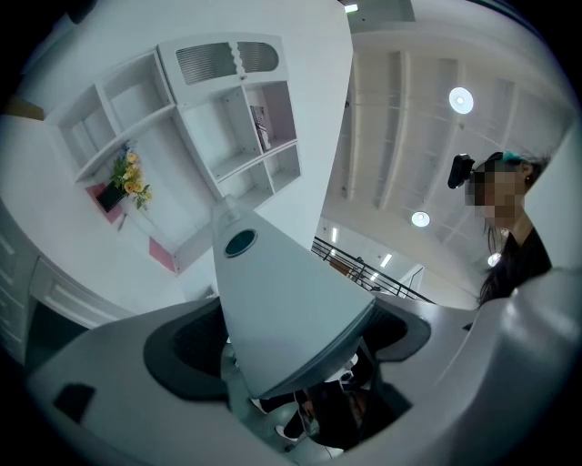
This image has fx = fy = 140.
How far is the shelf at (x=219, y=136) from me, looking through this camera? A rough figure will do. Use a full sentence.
From the look of it, the shelf at (x=219, y=136) is 0.7 m from the camera.
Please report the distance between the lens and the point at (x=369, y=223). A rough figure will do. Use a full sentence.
The range from the camera to the point at (x=369, y=223) is 5.3 m.
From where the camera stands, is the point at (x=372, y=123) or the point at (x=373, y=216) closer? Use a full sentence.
Of the point at (x=372, y=123) and the point at (x=373, y=216), the shallower in depth is the point at (x=372, y=123).
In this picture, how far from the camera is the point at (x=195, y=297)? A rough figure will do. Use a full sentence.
Seen from the camera, the point at (x=195, y=297) lies at a depth of 1.1 m.
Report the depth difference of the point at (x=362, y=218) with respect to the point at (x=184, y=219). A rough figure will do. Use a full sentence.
The difference in camera distance, the point at (x=362, y=218) minus the point at (x=184, y=219), is 4.7 m.
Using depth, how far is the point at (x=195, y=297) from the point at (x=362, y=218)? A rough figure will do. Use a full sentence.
Between the point at (x=195, y=297) and the point at (x=362, y=218), the distance is 6.0 m.
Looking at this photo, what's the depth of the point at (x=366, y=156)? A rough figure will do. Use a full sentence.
The photo places the point at (x=366, y=156) at a depth of 4.4 m.
